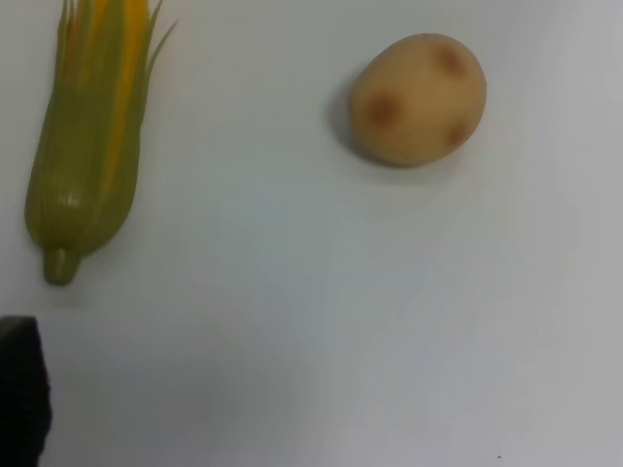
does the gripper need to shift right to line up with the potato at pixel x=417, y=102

yes

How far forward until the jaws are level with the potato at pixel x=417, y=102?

0.247 m.

